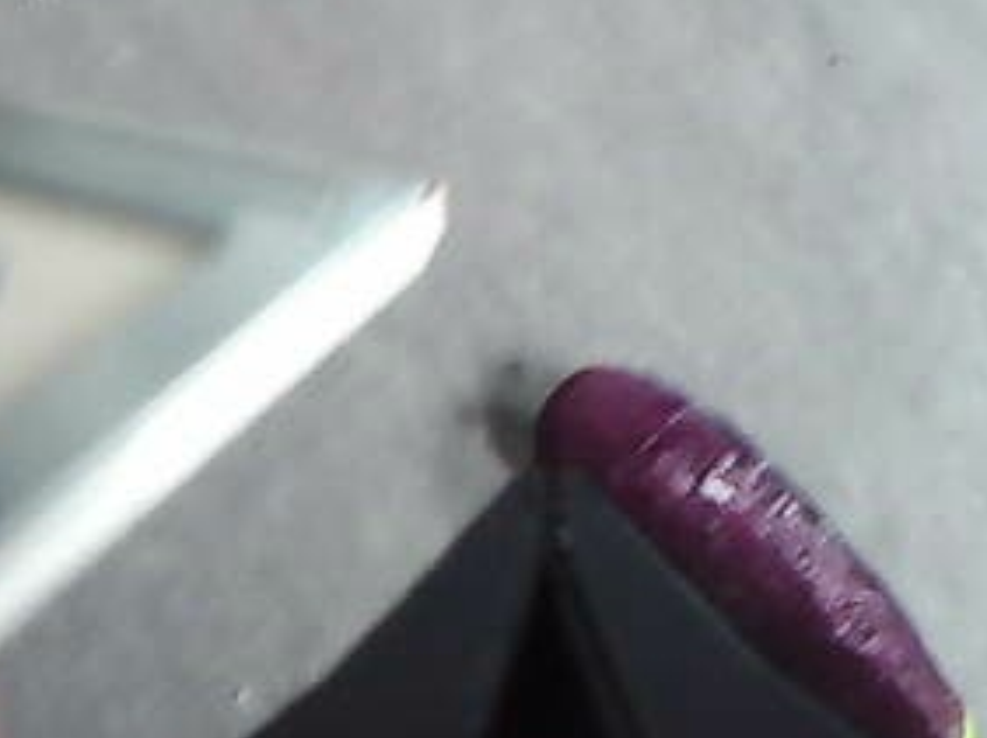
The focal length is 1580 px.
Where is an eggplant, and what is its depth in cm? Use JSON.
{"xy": [743, 554], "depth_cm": 40.2}
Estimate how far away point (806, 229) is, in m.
0.550
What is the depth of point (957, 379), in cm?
56.3
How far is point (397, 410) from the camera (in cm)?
39.8
